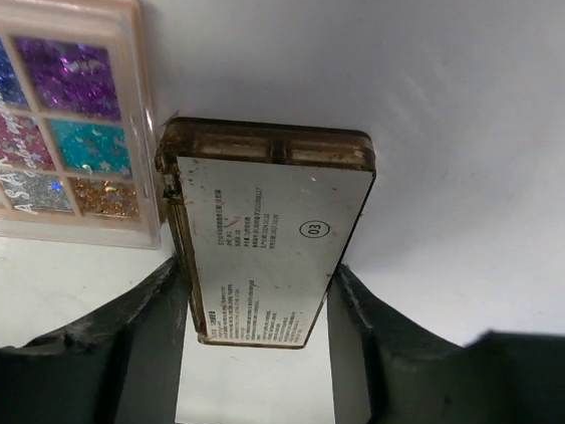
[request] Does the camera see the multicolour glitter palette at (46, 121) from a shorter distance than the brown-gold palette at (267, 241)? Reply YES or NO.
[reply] YES.
